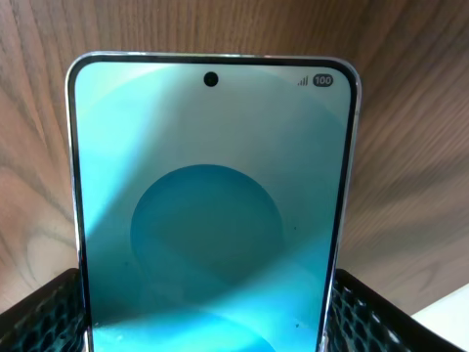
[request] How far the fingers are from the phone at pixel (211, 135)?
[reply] About 48 mm straight-line.
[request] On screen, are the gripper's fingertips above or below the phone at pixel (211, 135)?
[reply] The gripper's fingertips appear below the phone at pixel (211, 135) in the photo.
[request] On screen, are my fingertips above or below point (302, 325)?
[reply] The fingertips appear above point (302, 325) in the picture.
